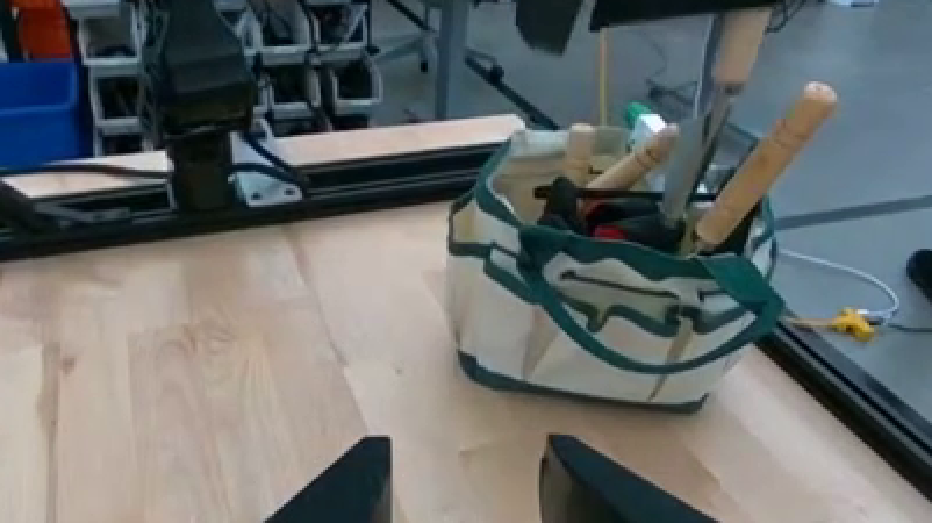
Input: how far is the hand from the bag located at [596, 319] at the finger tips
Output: Roughly 33.8 cm
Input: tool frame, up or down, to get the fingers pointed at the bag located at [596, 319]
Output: Down
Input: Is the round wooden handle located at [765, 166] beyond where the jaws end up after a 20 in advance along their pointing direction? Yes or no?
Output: No
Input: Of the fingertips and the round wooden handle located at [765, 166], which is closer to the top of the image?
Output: The round wooden handle located at [765, 166]
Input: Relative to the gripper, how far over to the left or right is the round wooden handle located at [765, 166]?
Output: Right by 16.9 cm
